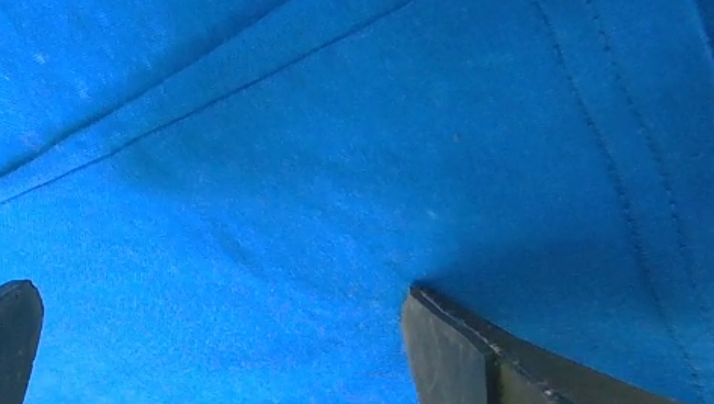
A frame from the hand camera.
Q1. Tell me if the surface at (288, 71) is nearer to the camera than 6 centimetres. Return a boolean.
A1. False

Q2. Camera distance of the stitched hem @ (660, 208), in centimetres?
A2. Roughly 12.2 centimetres.

Q3. need distance the stitched hem @ (660, 208) to the surface at (711, 366)
Give it in centimetres.
A3. Roughly 4.1 centimetres.

Q4. Give the depth of the surface at (115, 205) relative to the camera. Give it in centimetres.
A4. Roughly 16.2 centimetres.

Q5. Give the depth of the surface at (194, 34) relative to the camera. Give it in centimetres.
A5. Roughly 12.5 centimetres.

Q6. How far away does the surface at (253, 301) sit from the point where this was shot, in centimetres?
A6. Roughly 16.8 centimetres.

Q7. Assess if the surface at (415, 68) is at a larger distance from the camera than the surface at (711, 366). Return a boolean.
A7. False

